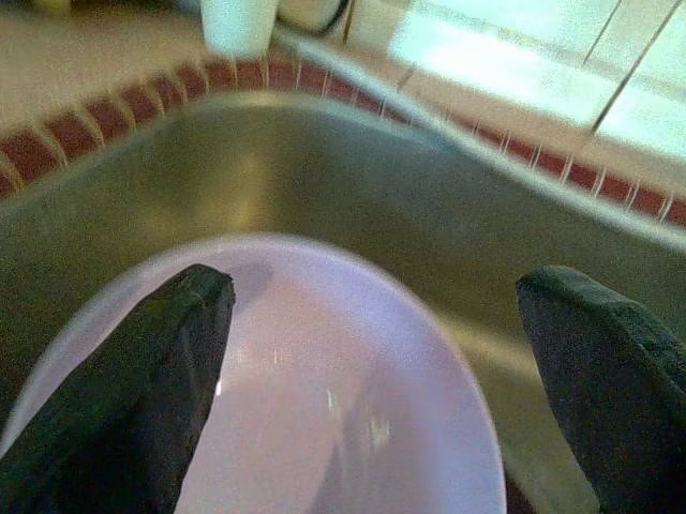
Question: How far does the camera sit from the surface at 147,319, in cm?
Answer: 7.1 cm

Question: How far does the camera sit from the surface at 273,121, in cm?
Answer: 24.6 cm

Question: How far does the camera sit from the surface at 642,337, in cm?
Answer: 6.7 cm

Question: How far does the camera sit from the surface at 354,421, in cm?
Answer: 16.2 cm

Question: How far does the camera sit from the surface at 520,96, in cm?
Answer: 29.8 cm

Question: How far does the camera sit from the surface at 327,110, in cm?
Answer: 25.0 cm

